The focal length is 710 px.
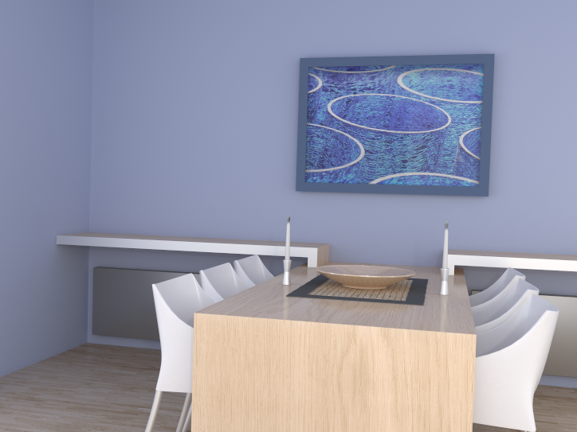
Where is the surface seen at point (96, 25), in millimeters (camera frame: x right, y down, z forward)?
(-1431, -1416, 5206)

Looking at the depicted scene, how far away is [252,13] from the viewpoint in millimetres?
4944

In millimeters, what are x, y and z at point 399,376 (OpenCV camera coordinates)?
(382, 554, 2448)

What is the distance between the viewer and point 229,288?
377cm

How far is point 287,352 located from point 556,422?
2.01 meters

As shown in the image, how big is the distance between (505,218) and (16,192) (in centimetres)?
310

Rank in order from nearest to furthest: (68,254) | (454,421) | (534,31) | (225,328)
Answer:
1. (454,421)
2. (225,328)
3. (534,31)
4. (68,254)

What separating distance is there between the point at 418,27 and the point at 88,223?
8.97ft

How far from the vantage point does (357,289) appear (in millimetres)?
3402

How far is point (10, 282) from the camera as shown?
14.1 ft

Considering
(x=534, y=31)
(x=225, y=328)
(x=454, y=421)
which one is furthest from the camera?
(x=534, y=31)

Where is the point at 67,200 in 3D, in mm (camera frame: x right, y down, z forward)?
(-1563, -113, 4929)

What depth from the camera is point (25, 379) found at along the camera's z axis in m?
4.20

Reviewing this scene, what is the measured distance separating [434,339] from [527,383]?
395 millimetres

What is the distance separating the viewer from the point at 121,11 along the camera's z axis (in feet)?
16.9

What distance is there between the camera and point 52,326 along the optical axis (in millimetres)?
4791

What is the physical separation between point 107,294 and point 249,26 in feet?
7.19

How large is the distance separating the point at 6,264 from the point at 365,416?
2.71 m

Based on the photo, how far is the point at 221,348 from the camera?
2.59 metres

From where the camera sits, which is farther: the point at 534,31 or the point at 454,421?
the point at 534,31

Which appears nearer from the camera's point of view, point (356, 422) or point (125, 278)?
point (356, 422)

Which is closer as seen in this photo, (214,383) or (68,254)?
(214,383)

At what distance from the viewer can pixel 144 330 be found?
509 cm
